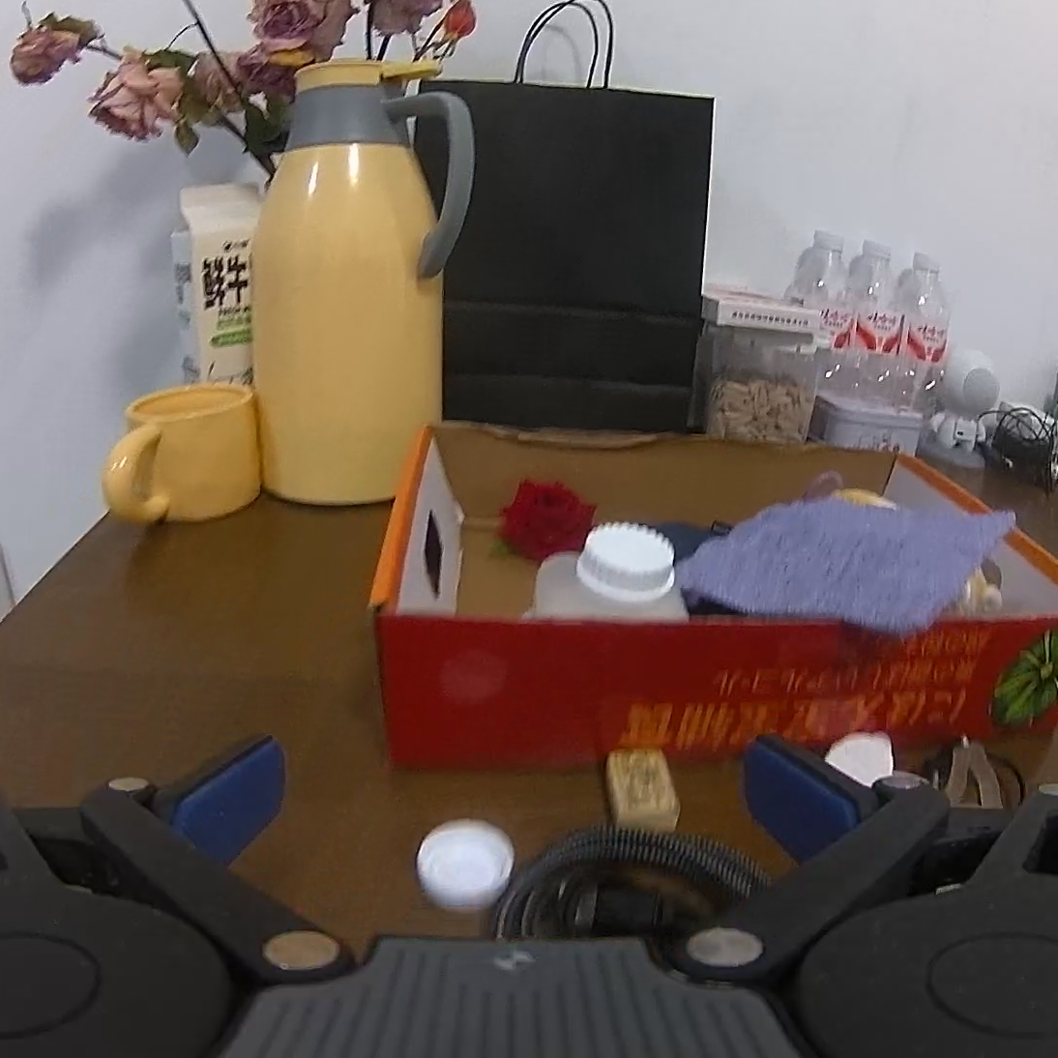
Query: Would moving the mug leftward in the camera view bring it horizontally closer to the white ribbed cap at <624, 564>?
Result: no
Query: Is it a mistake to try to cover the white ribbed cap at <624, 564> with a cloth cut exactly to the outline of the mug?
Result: no
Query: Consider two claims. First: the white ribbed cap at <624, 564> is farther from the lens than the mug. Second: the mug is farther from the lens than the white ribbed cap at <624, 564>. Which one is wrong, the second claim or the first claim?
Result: the first claim
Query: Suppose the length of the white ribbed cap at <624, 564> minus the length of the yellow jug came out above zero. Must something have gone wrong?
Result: yes
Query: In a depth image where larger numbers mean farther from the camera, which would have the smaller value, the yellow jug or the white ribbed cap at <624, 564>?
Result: the white ribbed cap
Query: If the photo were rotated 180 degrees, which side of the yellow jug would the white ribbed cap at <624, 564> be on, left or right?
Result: left
